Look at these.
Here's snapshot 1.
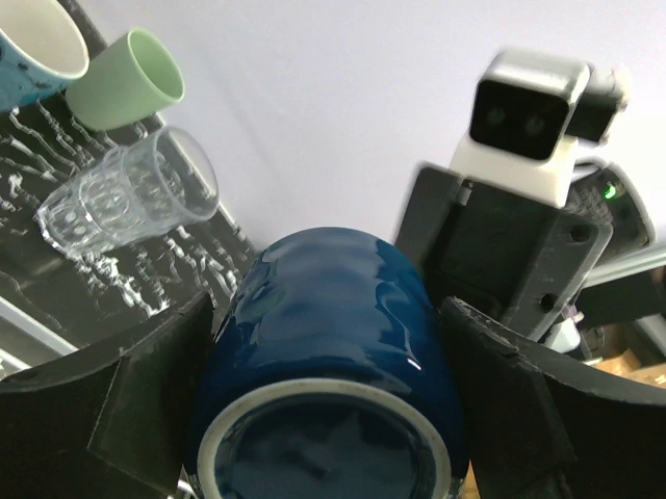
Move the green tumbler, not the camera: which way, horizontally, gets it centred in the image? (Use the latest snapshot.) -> right
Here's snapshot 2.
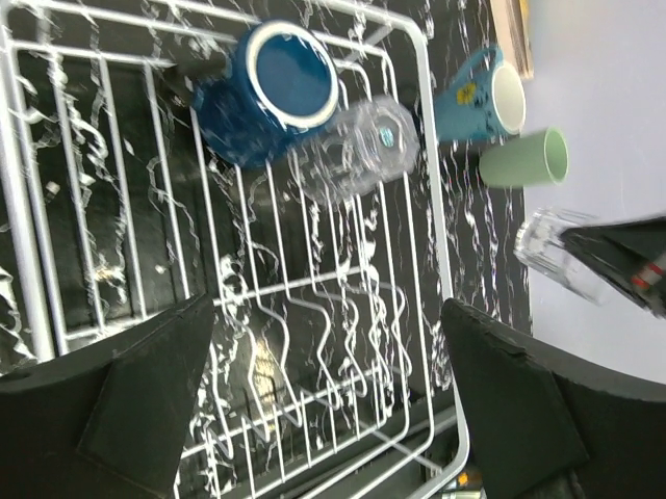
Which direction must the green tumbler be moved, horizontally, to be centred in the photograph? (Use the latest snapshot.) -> left
